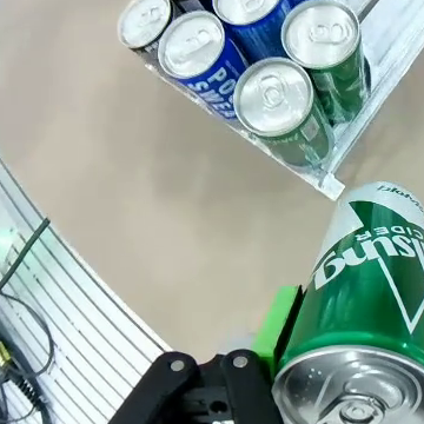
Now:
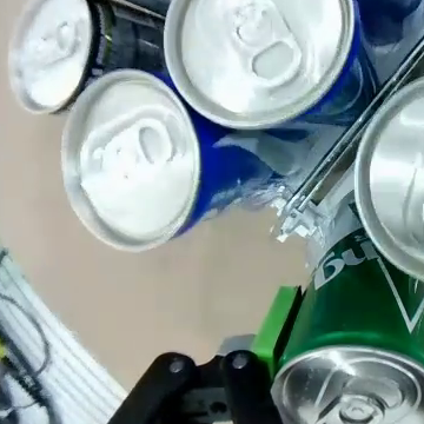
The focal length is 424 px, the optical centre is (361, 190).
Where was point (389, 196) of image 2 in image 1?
[293, 37]
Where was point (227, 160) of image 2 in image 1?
[232, 48]
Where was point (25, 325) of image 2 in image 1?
[31, 327]
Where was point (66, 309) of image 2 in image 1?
[90, 250]
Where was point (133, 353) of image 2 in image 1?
[141, 276]
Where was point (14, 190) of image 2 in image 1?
[60, 165]
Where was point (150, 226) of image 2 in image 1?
[198, 65]
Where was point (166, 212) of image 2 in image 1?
[207, 57]
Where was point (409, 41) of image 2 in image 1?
hidden
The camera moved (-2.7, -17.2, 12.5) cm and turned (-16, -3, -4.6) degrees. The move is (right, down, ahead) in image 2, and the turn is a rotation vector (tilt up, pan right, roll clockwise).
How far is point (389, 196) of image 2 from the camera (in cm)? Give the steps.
Match in image 1: (293, 37)
Lens distortion: too large to triangulate
Depth ≈ 10.1 cm
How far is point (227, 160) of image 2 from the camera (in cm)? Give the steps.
Match in image 1: (232, 48)
Lens distortion: too large to triangulate
Depth ≈ 12.0 cm
